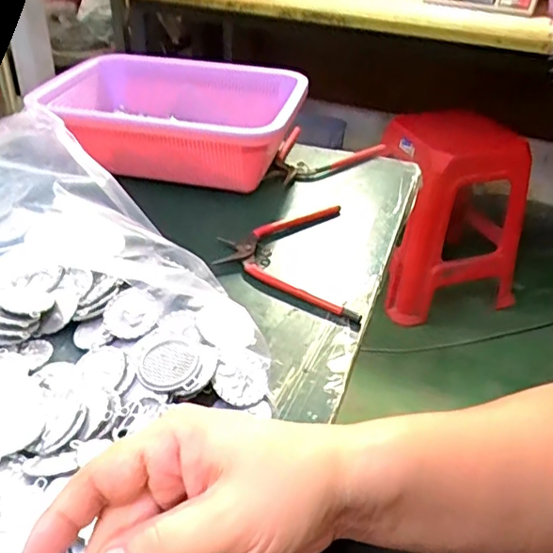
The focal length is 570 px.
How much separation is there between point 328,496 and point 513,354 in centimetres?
130.0

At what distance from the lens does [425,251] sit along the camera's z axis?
143.1 centimetres

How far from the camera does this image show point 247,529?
205mm

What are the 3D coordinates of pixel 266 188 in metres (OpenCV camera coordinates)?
(-0.010, -0.093, 0.606)

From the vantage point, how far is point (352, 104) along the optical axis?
1.75m

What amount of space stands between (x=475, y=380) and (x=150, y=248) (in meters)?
1.23

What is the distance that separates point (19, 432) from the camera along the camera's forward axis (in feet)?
1.08

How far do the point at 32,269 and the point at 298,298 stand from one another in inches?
7.92

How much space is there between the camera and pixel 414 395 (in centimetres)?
137.2

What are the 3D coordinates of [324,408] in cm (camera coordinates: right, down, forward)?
(3.1, 8.5, 36.6)

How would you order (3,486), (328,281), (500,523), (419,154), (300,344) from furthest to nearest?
(419,154) → (328,281) → (300,344) → (3,486) → (500,523)

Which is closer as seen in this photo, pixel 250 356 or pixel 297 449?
pixel 297 449

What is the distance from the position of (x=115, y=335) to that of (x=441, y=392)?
1.20 metres

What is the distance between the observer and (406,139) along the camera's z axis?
1.34 metres

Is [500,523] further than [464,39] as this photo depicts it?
No

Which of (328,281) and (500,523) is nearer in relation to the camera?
(500,523)

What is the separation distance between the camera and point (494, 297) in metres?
1.62

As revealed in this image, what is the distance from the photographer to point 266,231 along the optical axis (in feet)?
1.69

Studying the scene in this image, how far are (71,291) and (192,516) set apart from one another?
255 millimetres

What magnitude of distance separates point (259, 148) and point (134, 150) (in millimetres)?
121

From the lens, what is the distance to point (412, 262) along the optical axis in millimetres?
1450

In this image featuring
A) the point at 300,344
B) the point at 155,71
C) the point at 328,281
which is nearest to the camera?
the point at 300,344

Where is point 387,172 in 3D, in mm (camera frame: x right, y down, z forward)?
(125, -118, 648)
